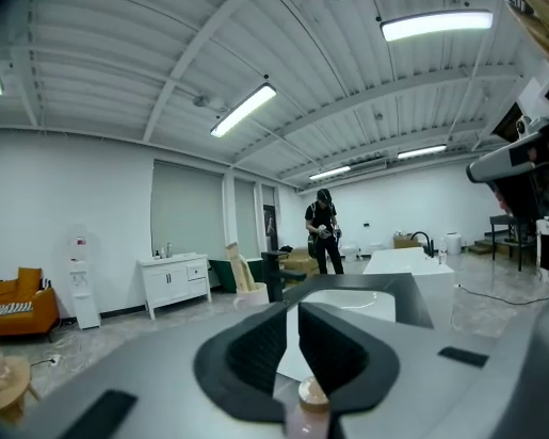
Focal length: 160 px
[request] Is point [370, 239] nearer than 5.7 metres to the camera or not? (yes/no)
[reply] Yes.
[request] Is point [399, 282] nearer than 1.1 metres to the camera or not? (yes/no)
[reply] Yes.
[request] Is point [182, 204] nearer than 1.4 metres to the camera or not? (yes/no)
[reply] No.
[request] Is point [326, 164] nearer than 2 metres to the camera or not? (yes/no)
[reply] No.
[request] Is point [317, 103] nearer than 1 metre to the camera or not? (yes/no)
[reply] No.
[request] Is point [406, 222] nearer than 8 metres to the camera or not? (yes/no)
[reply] Yes.
